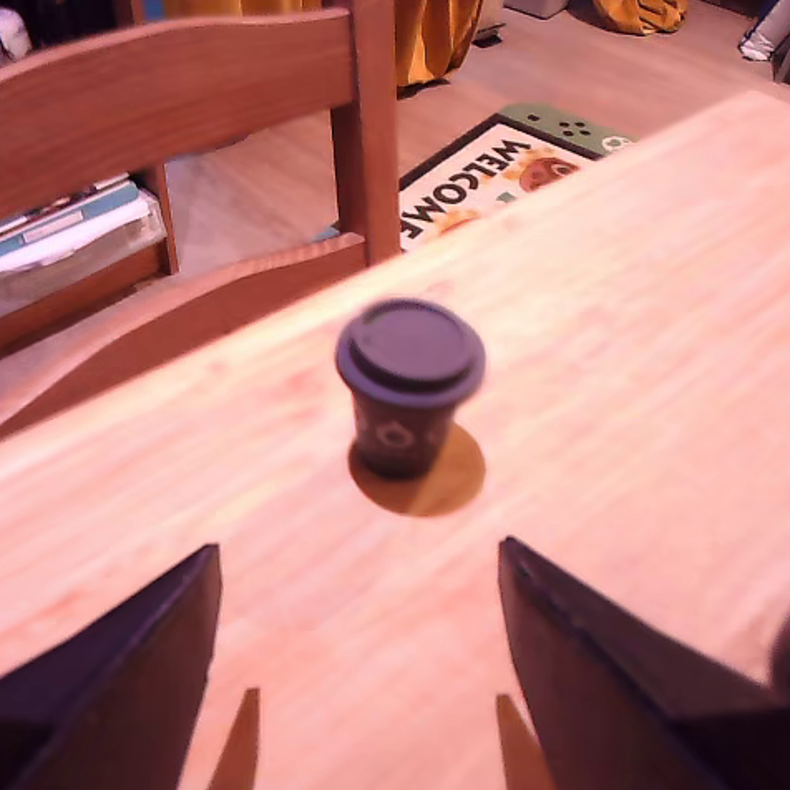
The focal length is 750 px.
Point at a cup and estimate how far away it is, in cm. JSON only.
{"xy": [409, 357], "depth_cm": 17.4}
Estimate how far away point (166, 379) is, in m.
0.225
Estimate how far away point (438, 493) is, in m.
0.199
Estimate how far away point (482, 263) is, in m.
0.268
